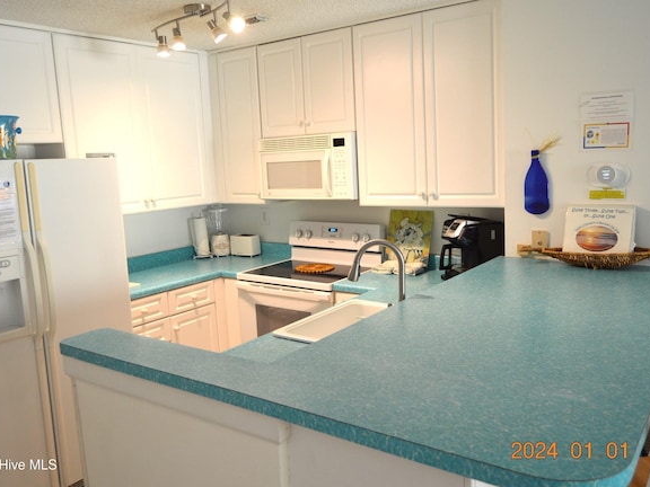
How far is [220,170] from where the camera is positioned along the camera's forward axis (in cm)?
398

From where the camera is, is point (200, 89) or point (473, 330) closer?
point (473, 330)

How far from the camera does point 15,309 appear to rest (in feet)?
8.73

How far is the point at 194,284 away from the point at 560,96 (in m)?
2.24

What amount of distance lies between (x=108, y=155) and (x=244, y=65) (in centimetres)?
110

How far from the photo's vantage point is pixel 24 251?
8.56 ft

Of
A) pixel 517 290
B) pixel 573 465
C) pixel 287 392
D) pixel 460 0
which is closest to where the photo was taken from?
pixel 573 465

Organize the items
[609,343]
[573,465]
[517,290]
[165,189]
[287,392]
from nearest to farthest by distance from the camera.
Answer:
1. [573,465]
2. [287,392]
3. [609,343]
4. [517,290]
5. [165,189]

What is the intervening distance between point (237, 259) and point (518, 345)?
276 centimetres

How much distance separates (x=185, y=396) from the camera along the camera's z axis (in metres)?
1.40

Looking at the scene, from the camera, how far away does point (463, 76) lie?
297 cm

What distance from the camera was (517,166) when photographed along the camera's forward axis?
8.98 feet

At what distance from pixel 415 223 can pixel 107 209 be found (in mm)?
1726

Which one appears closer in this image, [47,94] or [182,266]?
[47,94]

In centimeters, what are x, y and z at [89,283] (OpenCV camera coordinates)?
(-114, 19, 287)

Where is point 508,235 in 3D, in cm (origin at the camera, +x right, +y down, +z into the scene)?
(86, -4, 280)

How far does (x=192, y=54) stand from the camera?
3818 millimetres

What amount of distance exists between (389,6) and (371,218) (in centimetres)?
128

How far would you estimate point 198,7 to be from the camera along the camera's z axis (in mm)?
2763

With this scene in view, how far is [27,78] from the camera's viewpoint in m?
2.95

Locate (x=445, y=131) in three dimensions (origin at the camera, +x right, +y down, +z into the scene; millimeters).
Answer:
(614, -574, 3059)

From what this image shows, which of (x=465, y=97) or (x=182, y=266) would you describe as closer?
(x=465, y=97)

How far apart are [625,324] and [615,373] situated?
16.9 inches
